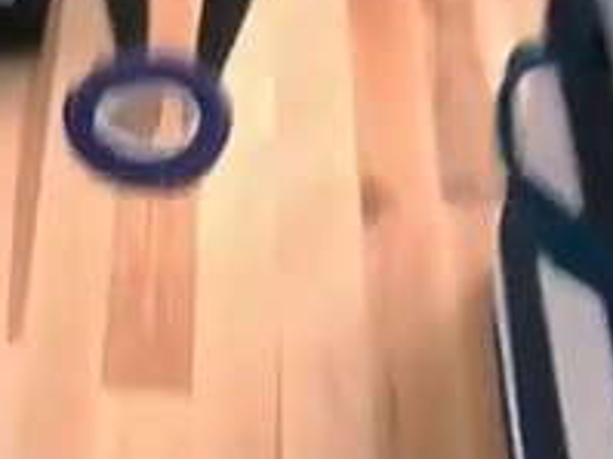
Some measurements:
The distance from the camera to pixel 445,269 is 21.9 in.
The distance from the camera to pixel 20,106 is 23.6 in.
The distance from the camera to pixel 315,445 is 19.3 in.
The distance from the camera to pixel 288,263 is 21.6 in.
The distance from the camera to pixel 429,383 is 20.3 in.
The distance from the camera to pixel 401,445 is 19.5 in.
